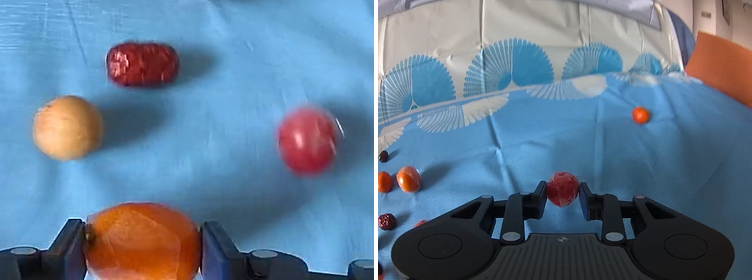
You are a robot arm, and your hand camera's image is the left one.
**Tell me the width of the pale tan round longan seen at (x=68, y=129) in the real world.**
2.9 cm

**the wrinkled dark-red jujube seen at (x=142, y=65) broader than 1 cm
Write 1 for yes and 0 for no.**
1

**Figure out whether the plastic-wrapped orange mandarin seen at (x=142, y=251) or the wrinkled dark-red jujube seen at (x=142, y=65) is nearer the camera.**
The plastic-wrapped orange mandarin

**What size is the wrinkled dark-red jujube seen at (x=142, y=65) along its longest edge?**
3.3 cm

